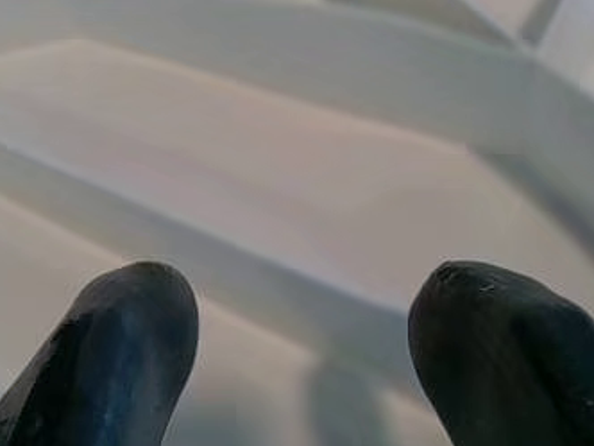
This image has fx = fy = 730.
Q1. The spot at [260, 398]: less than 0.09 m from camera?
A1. Nope

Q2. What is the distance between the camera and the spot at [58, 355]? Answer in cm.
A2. Approximately 7.0 cm.

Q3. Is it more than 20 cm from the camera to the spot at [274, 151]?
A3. Nope

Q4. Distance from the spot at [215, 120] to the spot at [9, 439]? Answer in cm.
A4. Looks like 13.0 cm.

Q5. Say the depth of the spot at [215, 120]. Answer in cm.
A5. It's 18.2 cm away.

